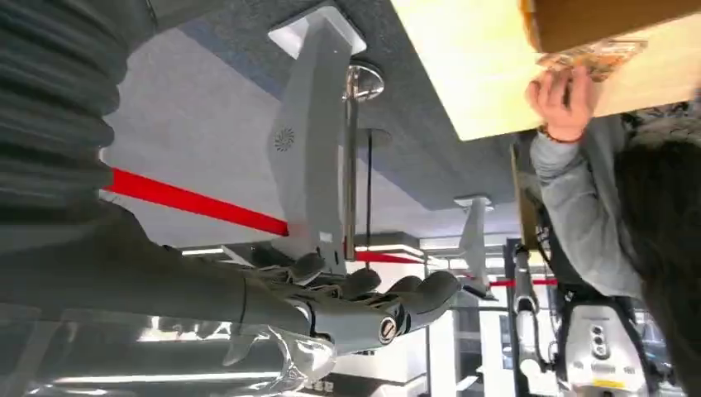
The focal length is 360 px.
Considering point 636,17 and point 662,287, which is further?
point 662,287

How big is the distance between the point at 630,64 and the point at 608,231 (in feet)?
1.091

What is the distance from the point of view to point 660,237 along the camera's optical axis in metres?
0.620

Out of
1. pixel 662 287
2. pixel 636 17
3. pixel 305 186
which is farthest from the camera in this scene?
pixel 305 186

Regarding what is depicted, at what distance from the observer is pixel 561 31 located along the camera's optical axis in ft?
0.865

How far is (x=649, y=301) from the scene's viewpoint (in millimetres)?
644

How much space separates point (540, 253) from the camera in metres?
2.037

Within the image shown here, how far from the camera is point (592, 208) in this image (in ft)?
2.365

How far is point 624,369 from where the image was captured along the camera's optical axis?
1465mm

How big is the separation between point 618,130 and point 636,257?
0.260 m

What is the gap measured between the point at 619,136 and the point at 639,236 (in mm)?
210

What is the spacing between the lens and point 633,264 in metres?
0.663

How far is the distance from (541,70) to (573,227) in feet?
1.206

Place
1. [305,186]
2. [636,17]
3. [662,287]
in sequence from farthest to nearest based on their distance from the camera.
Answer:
[305,186]
[662,287]
[636,17]

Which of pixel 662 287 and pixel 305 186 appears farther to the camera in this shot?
pixel 305 186

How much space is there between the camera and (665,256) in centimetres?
61.5

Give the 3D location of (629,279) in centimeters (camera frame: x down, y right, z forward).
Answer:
(15.0, 53.1, 67.6)

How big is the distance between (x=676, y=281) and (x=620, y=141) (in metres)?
0.281

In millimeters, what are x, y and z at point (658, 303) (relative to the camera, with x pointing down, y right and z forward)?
(182, 543, 626)

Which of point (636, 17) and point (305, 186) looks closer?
point (636, 17)

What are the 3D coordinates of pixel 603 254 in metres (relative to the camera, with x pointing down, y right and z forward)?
(0.104, 0.489, 0.688)

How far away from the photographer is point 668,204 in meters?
0.627

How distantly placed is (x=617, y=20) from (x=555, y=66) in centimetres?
28.2
